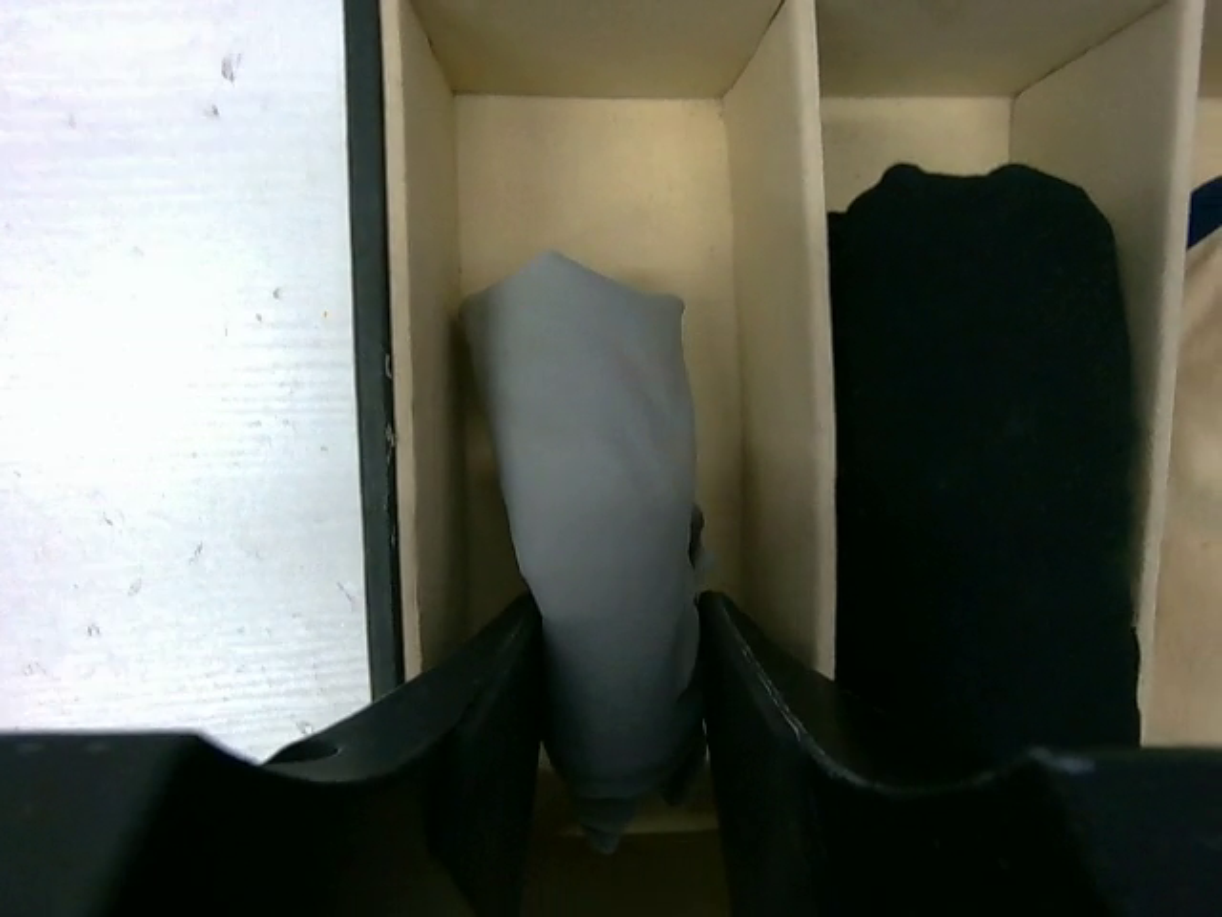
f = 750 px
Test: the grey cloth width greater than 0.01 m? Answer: yep
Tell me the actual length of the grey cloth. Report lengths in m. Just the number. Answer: 0.092
